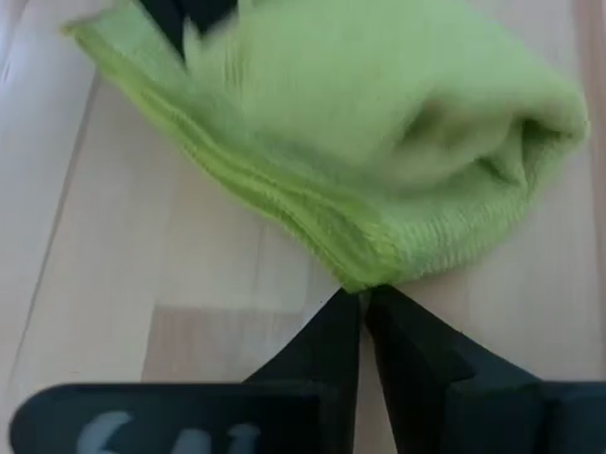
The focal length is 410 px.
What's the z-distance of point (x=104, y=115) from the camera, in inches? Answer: 5.8in or so.
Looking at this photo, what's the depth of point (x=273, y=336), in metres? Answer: 0.109m.
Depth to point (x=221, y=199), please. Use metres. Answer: Point (x=221, y=199) sits about 0.125m away.
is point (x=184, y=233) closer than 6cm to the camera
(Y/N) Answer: N
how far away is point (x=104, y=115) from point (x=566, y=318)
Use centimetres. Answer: My estimate is 15.5cm.
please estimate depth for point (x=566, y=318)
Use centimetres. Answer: Estimated at 9.4cm.
